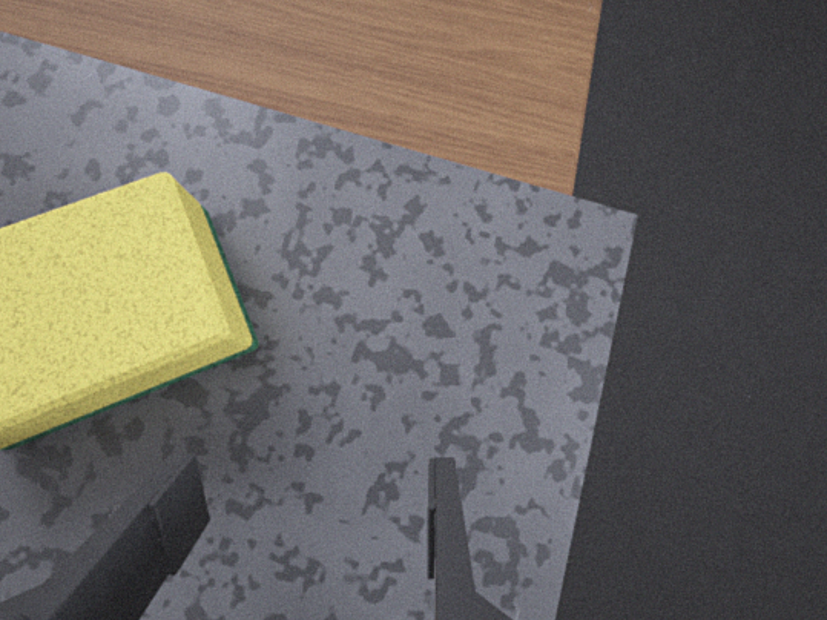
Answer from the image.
Relative to my fingertips, how far to the side is the sponge near x=79, y=315 in centimeters? Use signs: + is left.

7

Relative to the TCP, is the spot at pixel x=68, y=148 off to the right?

No.

I need the approach-axis distance from the fingertips to the spot at pixel x=68, y=148. [centimeters]

9

Is the spot at pixel x=332, y=186 less than 18 cm away from the gripper tips or not?

Yes.

